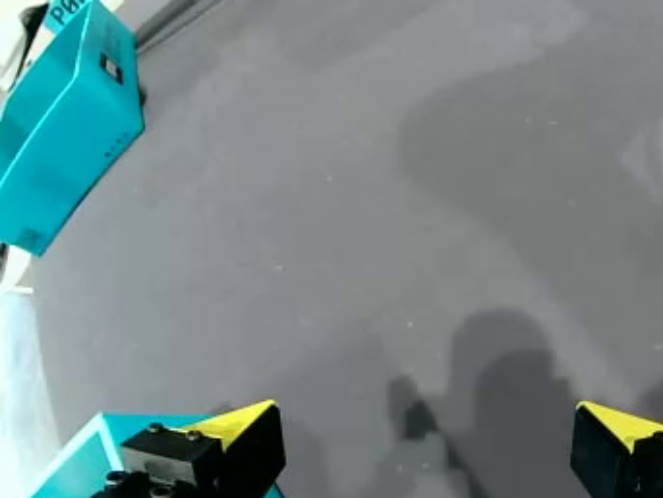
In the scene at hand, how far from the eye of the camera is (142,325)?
410 mm

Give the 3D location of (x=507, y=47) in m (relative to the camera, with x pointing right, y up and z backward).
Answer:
(0.160, 0.199, -0.334)

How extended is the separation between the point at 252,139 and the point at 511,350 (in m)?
0.325

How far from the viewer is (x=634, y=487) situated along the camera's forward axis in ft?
0.178

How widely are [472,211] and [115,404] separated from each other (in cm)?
42.9

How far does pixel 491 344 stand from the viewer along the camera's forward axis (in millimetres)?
262

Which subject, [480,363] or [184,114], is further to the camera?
[184,114]

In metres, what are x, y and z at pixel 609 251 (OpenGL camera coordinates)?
(0.198, -0.002, -0.244)

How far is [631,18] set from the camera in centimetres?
28.9

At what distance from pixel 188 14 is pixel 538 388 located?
75.9 centimetres

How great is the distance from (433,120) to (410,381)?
0.720ft

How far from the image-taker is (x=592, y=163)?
26.9 centimetres

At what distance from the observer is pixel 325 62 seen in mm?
419

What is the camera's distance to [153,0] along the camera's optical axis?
74.1 centimetres

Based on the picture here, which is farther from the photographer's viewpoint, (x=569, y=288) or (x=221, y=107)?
(x=221, y=107)

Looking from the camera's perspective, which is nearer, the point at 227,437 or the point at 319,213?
the point at 227,437

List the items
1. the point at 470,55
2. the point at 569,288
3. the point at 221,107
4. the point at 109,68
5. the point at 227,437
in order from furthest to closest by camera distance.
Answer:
the point at 109,68, the point at 221,107, the point at 470,55, the point at 569,288, the point at 227,437

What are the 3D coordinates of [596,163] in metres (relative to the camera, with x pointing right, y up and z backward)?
(0.204, 0.070, -0.267)

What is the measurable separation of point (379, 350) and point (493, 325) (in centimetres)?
8.6

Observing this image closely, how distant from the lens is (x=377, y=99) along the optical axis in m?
0.371

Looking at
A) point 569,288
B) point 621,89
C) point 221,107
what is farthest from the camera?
point 221,107

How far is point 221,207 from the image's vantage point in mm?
407

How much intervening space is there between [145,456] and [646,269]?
30.8 centimetres
